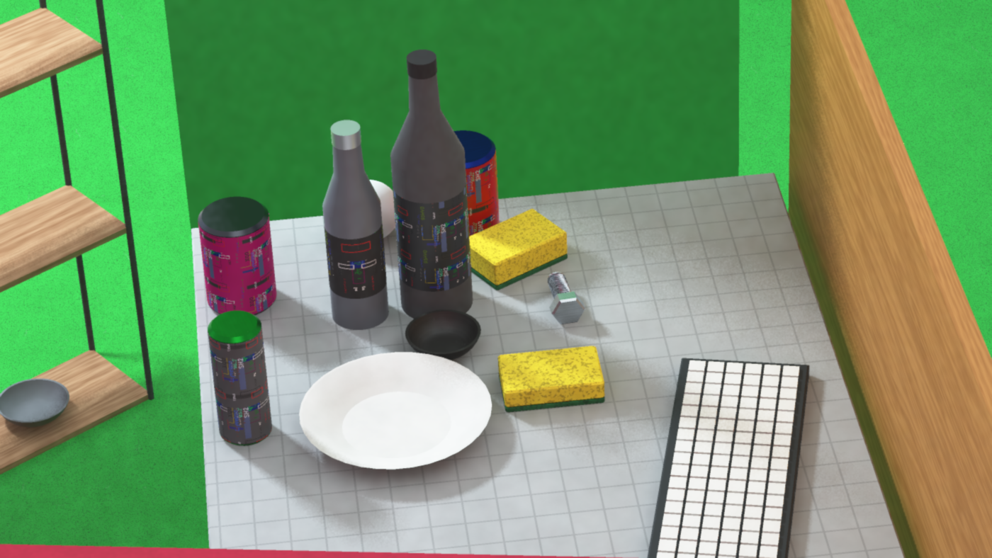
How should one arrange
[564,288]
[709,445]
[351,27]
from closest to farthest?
[709,445] → [564,288] → [351,27]

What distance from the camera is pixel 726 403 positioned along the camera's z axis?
10.259 feet

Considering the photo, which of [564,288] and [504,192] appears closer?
[564,288]

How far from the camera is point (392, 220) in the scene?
11.131ft

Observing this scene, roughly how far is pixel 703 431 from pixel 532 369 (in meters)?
0.195

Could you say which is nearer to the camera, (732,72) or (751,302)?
(751,302)

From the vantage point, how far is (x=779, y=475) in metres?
3.031

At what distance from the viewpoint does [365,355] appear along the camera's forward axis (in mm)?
3249

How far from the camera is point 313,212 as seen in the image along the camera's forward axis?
3802 millimetres

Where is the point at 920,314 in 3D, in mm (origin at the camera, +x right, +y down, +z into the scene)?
(387, 33, 2861)

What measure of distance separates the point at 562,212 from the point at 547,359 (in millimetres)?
309

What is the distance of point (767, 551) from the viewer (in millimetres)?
2939

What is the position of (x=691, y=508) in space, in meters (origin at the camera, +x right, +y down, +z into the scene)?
(0.187, 0.219, 2.995)

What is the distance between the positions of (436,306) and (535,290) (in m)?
0.118

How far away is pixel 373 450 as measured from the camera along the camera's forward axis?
122.47 inches

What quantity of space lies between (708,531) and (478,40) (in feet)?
3.015

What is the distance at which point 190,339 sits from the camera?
4.762 metres
